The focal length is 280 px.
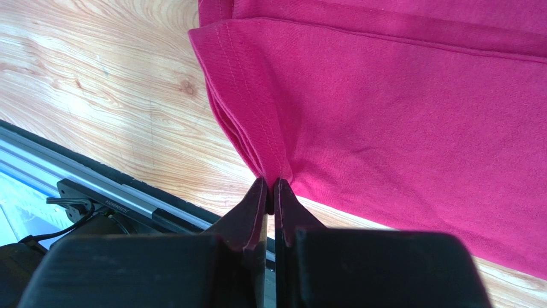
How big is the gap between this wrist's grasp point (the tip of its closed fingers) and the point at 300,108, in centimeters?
5.5

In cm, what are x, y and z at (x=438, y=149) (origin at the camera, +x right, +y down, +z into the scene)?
(9.3, -0.2, 15.0)

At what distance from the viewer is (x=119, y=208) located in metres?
0.32

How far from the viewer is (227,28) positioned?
0.16m

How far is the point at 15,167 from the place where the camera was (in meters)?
0.40

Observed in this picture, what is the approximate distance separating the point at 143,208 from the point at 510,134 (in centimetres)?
31.9

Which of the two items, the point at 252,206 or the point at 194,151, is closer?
the point at 252,206

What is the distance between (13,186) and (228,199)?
15.84 inches

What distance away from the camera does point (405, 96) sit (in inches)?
5.72

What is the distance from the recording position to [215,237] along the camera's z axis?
3.6 cm

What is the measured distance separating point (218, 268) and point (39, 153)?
43.5 cm

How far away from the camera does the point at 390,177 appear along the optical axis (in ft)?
0.55

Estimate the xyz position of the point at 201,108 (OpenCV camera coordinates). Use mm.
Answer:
(-52, -34, 213)

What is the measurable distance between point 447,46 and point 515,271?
146mm

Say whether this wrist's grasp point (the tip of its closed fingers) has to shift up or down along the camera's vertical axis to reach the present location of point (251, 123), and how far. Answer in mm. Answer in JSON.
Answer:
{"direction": "up", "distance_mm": 33}

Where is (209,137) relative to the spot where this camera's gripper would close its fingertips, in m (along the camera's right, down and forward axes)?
(-0.048, -0.029, 0.073)

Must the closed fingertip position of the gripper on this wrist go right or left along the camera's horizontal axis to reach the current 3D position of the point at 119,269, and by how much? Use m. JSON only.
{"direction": "left", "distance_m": 0.017}

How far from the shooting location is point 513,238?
0.16 m

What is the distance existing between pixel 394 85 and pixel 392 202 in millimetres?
73

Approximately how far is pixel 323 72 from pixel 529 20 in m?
0.09

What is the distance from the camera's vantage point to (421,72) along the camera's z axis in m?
0.14

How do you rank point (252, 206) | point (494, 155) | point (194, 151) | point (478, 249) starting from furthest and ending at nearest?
point (194, 151) > point (478, 249) > point (494, 155) > point (252, 206)

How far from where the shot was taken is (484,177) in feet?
0.49

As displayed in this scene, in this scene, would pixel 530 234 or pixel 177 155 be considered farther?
pixel 177 155

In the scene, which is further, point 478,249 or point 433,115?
point 478,249

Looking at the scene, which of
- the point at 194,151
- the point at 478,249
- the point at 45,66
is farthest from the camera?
the point at 45,66

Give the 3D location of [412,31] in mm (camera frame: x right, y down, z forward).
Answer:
(70, -60, 133)
